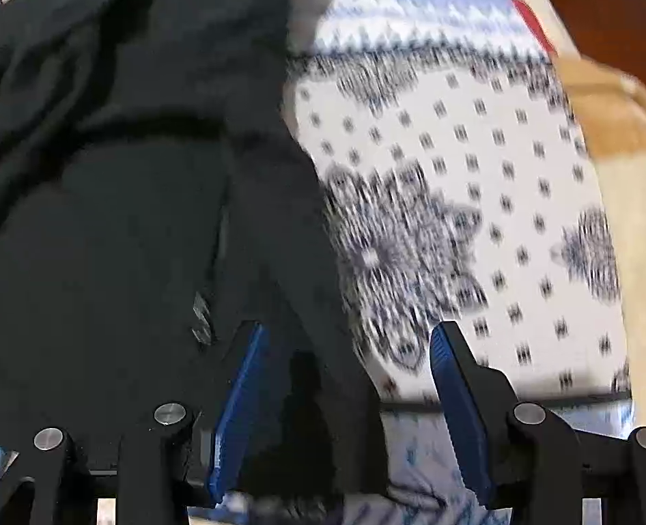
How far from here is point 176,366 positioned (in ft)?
0.52

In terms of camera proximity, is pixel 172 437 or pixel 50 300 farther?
pixel 50 300

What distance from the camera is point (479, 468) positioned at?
6.9cm

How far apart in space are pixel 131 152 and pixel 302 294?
123 millimetres

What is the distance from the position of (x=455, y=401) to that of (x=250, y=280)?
0.10 meters

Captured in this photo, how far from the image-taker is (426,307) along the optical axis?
18.0 cm

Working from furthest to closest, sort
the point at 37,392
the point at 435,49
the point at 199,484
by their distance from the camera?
the point at 435,49
the point at 37,392
the point at 199,484

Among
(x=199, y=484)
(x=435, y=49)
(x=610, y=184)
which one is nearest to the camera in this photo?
(x=199, y=484)

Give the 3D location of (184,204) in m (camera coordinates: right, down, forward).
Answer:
(-0.064, -0.026, 0.186)

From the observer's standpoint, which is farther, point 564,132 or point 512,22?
point 512,22

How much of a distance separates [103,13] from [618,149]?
317 millimetres

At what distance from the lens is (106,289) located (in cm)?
17.1

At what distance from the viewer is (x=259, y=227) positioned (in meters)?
0.18

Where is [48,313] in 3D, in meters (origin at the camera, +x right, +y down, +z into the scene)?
(-0.129, 0.026, 0.167)

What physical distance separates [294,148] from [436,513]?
0.561ft

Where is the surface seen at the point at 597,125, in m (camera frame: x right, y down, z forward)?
(0.158, -0.077, 0.197)

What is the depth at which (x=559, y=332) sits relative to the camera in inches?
6.35

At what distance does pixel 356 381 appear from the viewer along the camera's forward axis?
153mm

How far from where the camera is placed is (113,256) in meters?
0.18

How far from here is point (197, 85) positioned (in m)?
0.21

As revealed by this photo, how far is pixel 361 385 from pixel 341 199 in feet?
0.32

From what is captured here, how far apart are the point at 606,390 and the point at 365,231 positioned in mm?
135

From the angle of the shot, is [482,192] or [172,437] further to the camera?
[482,192]
